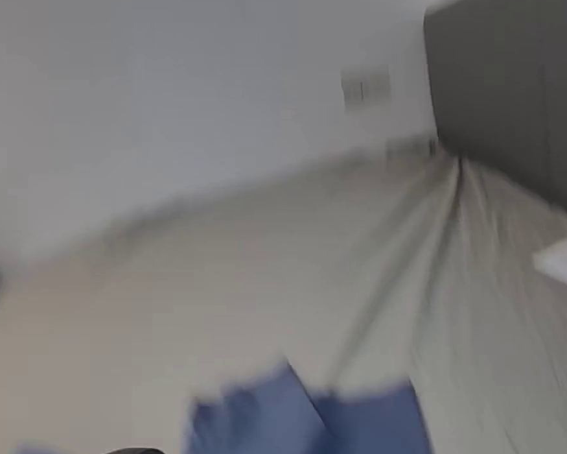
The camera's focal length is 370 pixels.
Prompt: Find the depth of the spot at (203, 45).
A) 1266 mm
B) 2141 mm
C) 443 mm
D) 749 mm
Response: A) 1266 mm

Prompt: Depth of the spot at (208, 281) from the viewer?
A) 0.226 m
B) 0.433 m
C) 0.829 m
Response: C) 0.829 m

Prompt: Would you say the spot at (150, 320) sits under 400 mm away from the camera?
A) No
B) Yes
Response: A) No

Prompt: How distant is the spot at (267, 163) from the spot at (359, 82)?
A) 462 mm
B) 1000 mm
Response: A) 462 mm

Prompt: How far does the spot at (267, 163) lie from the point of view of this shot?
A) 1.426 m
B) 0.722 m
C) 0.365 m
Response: A) 1.426 m

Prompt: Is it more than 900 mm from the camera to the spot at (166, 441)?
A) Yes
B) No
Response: B) No

